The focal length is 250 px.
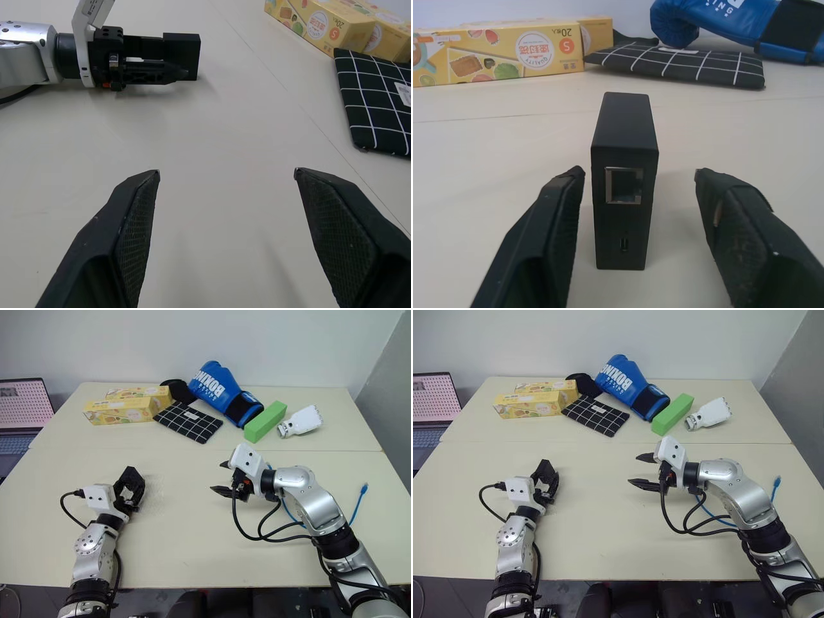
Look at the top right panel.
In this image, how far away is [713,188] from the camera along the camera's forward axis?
0.287ft

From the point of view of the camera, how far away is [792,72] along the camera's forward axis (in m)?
0.320

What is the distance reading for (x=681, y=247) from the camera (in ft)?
0.338

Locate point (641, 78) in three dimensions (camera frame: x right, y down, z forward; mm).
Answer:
(30, -96, 309)

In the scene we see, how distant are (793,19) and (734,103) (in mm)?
195

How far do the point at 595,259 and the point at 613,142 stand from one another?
5.3 centimetres

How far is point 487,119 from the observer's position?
0.731 feet

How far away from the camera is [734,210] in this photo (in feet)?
0.233

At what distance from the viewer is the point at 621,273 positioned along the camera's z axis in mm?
97

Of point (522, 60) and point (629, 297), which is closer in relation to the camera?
point (629, 297)

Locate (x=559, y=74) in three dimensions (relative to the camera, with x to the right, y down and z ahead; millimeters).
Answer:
(-77, -108, 332)

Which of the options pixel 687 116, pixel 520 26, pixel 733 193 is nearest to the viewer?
pixel 733 193

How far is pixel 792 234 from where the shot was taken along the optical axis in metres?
0.062

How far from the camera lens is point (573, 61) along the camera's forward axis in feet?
1.074

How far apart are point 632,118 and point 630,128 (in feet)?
0.033

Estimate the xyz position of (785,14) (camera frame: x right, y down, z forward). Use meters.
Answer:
(0.221, -0.188, 0.327)

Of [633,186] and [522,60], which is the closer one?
[633,186]

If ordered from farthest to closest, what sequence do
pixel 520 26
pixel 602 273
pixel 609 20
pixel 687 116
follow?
pixel 609 20, pixel 520 26, pixel 687 116, pixel 602 273

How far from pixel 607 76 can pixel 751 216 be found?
0.930 ft

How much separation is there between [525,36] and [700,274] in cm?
31.2

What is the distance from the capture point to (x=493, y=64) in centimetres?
30.6

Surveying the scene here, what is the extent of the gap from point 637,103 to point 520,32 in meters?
0.254

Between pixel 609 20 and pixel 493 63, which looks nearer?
pixel 493 63
